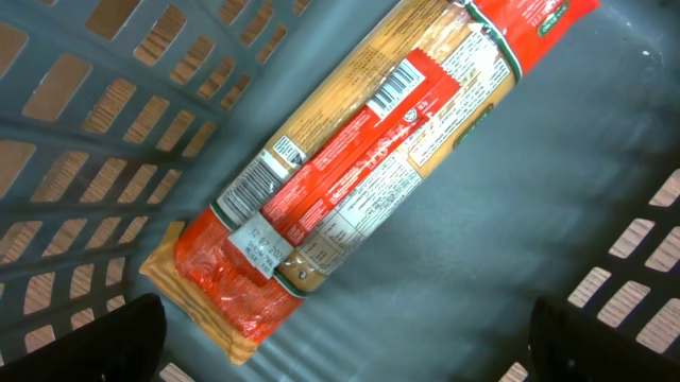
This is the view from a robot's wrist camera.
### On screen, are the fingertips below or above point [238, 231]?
The fingertips appear below point [238, 231] in the picture.

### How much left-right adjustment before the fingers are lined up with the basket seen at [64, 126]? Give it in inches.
It comes to 4.1 in left.

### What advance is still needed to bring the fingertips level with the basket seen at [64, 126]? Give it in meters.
0.054 m or so.

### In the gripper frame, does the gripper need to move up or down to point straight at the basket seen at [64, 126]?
In the tool frame, pointing straight at the basket seen at [64, 126] requires the gripper to move up.

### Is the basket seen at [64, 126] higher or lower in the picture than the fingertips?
The basket seen at [64, 126] is higher in the picture.

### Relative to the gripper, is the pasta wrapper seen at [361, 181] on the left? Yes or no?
No

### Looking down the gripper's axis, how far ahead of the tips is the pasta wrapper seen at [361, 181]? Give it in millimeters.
The pasta wrapper seen at [361, 181] is 103 mm ahead.

